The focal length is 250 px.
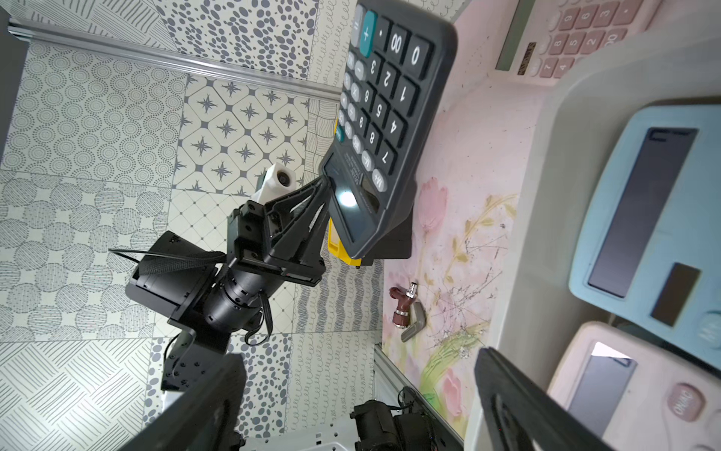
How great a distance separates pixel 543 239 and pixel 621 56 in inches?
3.94

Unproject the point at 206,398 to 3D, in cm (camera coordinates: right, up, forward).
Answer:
(-4.4, -4.8, 7.3)

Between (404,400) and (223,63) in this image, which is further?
(223,63)

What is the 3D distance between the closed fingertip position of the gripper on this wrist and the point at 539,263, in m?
0.151

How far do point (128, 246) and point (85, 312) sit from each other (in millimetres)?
163

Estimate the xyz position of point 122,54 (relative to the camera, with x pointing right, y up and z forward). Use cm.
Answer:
(-59.8, 39.5, 64.3)

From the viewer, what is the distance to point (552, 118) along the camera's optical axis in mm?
156

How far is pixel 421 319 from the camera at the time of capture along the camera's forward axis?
52.9cm

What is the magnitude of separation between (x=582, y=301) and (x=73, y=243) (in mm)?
931

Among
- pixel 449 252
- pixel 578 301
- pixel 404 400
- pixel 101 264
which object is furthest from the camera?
pixel 101 264

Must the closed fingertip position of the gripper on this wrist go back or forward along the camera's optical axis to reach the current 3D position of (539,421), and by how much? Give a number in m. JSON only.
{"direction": "back", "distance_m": 0.032}

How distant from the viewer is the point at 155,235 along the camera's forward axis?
0.644 m

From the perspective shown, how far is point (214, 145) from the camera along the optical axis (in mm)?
702

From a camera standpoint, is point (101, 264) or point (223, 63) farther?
point (223, 63)

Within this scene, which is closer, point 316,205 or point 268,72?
point 316,205

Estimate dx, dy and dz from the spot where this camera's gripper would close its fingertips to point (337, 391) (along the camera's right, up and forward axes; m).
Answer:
(-0.059, -0.422, 0.653)

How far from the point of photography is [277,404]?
2.294 ft

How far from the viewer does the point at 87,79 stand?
0.630 meters

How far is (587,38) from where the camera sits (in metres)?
0.255

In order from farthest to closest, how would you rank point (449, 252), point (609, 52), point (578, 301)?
point (449, 252) → point (578, 301) → point (609, 52)

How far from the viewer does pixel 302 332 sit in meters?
0.729

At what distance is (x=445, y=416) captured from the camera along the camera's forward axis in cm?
44.9

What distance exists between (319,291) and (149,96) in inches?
26.31

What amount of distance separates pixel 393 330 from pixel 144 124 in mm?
825

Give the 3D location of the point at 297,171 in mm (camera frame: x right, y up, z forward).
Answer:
(-179, 137, 763)

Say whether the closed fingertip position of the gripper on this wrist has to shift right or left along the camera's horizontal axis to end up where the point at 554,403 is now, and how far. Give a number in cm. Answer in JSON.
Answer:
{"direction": "right", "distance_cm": 5.2}

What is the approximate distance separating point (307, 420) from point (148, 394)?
1.339 feet
